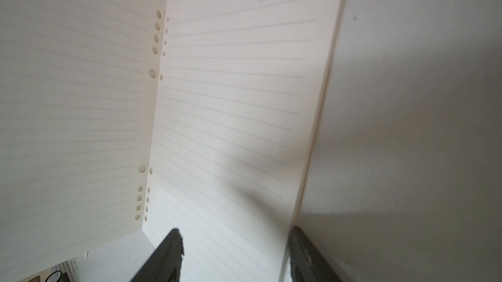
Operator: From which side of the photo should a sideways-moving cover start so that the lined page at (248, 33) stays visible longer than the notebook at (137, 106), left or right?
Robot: left
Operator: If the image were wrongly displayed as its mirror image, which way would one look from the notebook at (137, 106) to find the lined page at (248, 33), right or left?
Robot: left
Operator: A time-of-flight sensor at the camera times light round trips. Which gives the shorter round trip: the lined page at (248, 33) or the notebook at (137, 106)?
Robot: the lined page
